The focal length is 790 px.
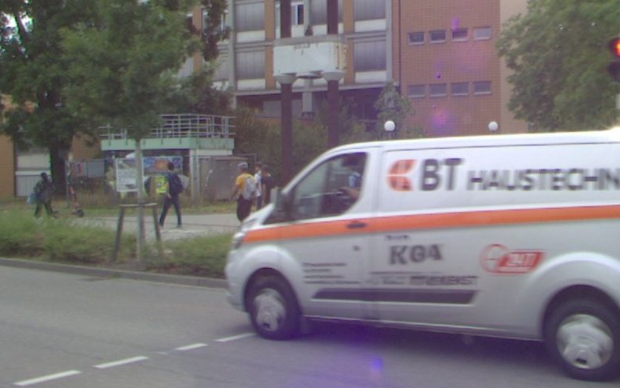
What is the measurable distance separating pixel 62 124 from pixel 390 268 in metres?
31.4

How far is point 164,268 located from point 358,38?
4594cm

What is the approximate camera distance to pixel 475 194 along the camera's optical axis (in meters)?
6.68

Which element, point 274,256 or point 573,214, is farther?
point 274,256

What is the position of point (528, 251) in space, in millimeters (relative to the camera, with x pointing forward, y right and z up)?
(6328, 1812, -462)

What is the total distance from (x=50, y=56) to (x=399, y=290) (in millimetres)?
32265

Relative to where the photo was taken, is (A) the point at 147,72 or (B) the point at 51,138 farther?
(B) the point at 51,138

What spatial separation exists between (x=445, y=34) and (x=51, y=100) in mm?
28132

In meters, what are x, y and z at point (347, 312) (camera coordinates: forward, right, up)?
(7.48, 0.37, -1.08)

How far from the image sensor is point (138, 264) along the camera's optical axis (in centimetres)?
1449

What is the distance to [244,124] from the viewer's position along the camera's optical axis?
4200cm

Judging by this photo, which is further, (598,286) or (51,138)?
(51,138)

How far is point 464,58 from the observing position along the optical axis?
5355 centimetres

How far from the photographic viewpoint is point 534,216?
248 inches

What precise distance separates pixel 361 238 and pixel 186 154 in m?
23.9

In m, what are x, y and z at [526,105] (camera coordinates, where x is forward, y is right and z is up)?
(17.61, 5.00, 1.97)

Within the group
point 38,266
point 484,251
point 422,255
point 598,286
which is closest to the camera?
point 598,286

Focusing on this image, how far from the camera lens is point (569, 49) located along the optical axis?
45.4ft

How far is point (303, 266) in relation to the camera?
7.76 metres

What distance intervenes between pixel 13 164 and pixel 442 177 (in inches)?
2176

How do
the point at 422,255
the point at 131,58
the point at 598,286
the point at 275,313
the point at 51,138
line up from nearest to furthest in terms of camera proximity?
1. the point at 598,286
2. the point at 422,255
3. the point at 275,313
4. the point at 131,58
5. the point at 51,138

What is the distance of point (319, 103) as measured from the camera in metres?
60.5

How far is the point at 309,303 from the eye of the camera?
25.4 feet
